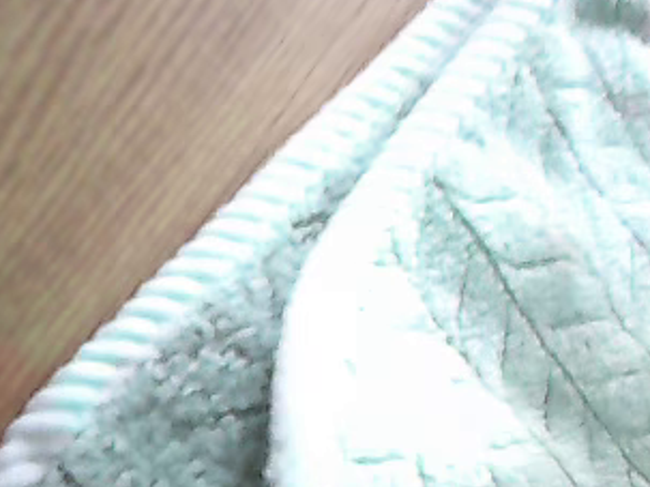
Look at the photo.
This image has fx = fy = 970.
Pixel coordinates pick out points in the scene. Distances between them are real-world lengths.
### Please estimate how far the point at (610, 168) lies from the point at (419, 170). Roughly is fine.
About 2 in

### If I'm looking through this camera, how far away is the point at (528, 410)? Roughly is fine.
About 9 in

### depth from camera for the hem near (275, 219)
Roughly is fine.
About 8 in

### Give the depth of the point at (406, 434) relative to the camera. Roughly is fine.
About 8 in

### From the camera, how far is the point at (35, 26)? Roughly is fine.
About 7 in

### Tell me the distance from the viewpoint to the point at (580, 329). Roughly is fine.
About 9 in

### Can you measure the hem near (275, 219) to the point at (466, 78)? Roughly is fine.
About 2 in

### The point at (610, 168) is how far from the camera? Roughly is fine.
About 10 in

